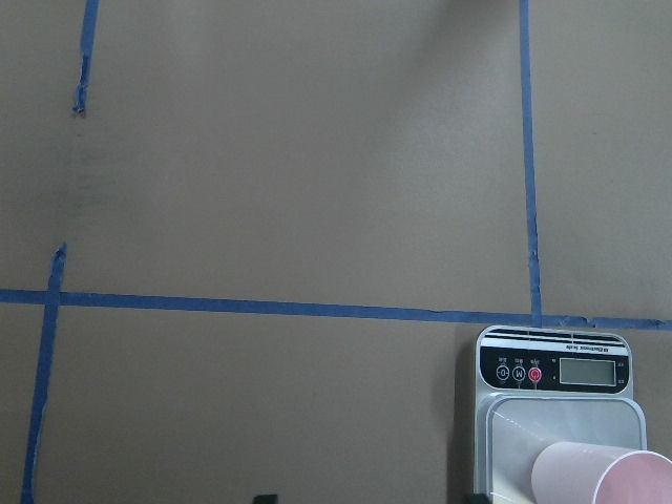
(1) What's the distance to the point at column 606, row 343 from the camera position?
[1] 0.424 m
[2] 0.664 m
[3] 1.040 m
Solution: [1]
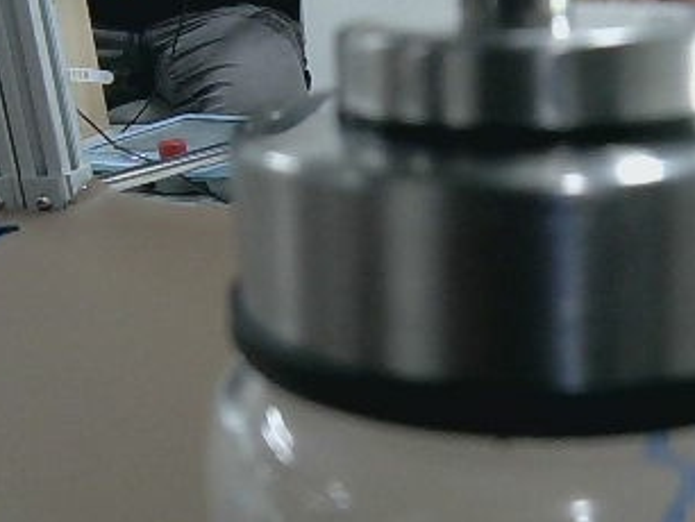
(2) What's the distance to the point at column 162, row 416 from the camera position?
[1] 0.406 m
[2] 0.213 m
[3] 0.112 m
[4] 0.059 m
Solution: [1]
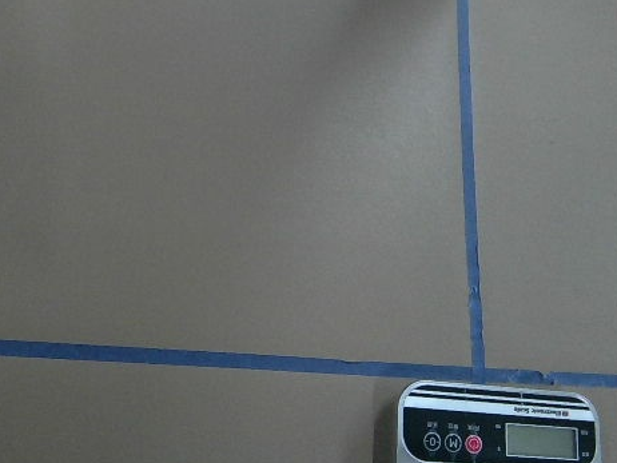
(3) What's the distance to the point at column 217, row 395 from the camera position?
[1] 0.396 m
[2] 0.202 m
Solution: [1]
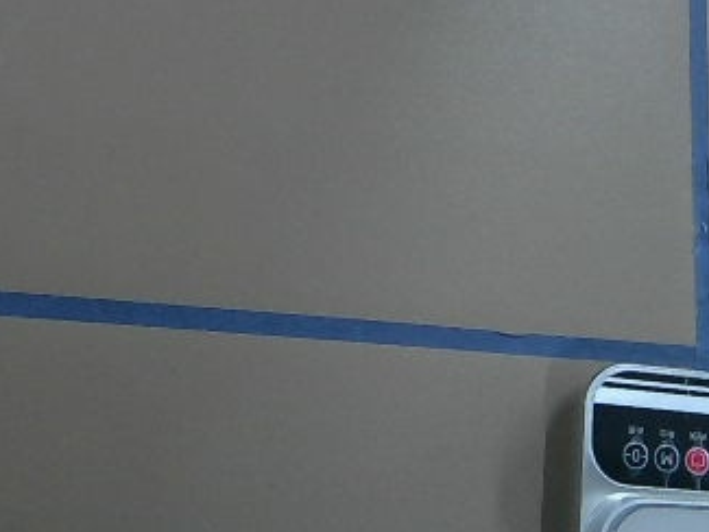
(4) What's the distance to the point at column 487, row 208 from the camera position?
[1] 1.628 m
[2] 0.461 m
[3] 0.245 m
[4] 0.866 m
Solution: [2]
